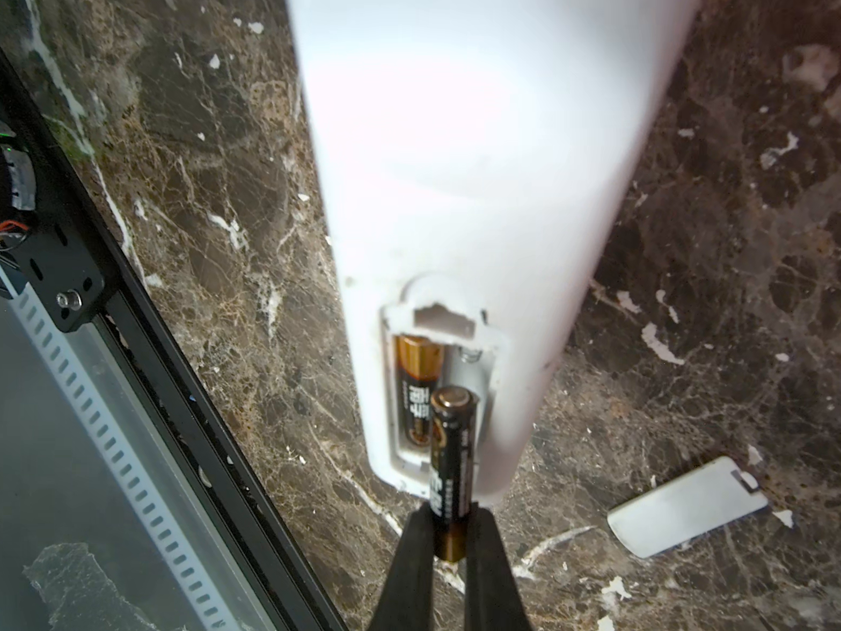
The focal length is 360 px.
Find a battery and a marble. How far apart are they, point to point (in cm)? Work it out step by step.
Battery: pixel (455, 403), depth ≈ 8.0 cm
Marble: pixel (784, 253), depth ≈ 13.7 cm
Gap in the image plane ≈ 13.3 cm
Depth gap = 13.7 - 8.0 = 5.7 cm
Straight-line distance = √(gap in the image plane² + depth gap²) = √(13.3² + 5.7²) = 14.5 cm
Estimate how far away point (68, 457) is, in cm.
29.7
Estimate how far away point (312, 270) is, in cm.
19.9
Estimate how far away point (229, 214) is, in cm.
20.8
